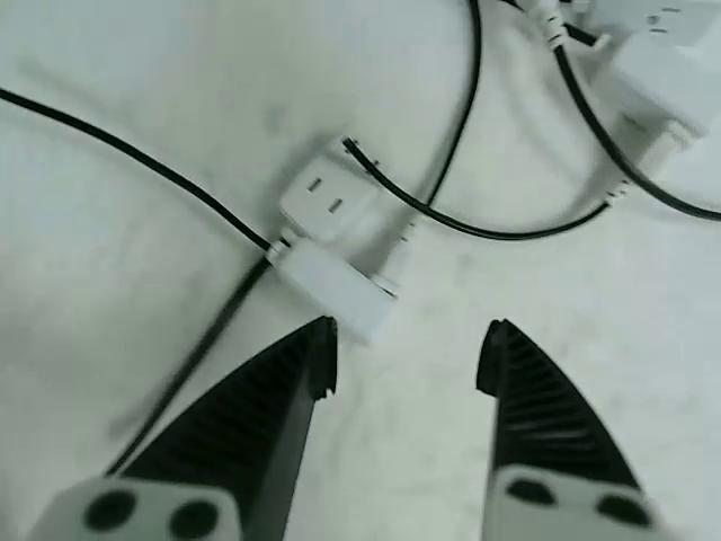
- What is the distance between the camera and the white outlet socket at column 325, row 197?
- approx. 243 millimetres
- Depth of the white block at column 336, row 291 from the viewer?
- approx. 240 millimetres
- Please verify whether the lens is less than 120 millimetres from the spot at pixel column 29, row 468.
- no
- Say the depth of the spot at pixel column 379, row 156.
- approx. 246 millimetres
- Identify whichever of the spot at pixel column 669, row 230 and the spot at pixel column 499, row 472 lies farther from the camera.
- the spot at pixel column 669, row 230
